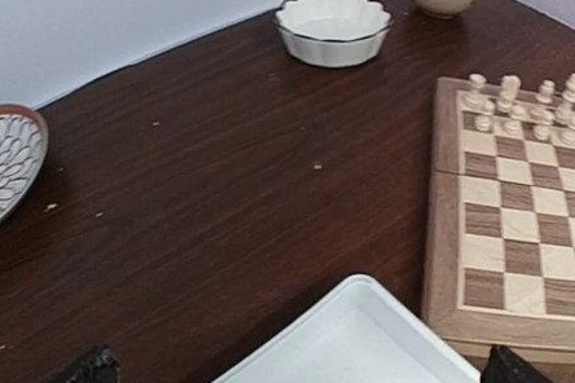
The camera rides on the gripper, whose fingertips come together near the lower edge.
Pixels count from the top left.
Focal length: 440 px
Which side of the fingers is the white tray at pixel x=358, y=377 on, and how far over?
Something like 3.6 centimetres right.
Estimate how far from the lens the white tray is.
Its depth is about 24.9 centimetres.
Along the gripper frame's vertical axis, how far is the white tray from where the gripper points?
Moving 14.6 centimetres down aligns it.
